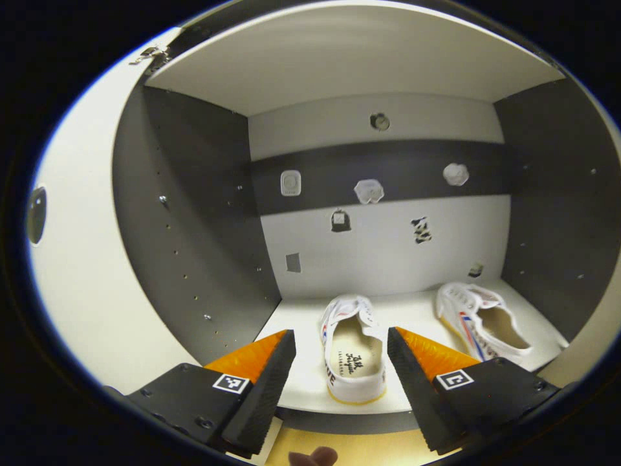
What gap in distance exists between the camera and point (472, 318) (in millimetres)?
167

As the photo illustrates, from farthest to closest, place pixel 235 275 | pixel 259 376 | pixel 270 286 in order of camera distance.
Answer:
1. pixel 270 286
2. pixel 235 275
3. pixel 259 376

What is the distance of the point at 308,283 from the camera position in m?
0.396

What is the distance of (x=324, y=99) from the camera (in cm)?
28.4

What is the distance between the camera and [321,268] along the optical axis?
1.245ft

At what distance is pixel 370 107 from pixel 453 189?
211 millimetres

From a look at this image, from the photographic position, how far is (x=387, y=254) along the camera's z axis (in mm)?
343

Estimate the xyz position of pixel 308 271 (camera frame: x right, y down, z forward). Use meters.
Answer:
(-0.005, 0.083, 0.387)

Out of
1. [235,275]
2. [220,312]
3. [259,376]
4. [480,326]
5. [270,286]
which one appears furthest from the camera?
[270,286]

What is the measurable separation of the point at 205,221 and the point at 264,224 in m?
0.150

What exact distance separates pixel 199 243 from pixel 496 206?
0.472 m

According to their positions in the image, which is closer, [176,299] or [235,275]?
[176,299]

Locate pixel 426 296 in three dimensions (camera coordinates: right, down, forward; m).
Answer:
(0.217, 0.138, 0.331)

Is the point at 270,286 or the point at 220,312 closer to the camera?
the point at 220,312

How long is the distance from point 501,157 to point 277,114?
418mm

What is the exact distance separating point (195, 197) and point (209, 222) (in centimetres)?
4.1

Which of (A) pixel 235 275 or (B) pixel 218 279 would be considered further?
(A) pixel 235 275

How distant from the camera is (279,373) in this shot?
9.5 cm

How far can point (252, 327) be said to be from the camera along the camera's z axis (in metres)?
0.298

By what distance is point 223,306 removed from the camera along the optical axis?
242 mm

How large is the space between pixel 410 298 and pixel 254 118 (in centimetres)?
47.9

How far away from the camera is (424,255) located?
0.327m

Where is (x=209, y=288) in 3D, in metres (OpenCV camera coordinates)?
(-0.125, 0.075, 0.223)
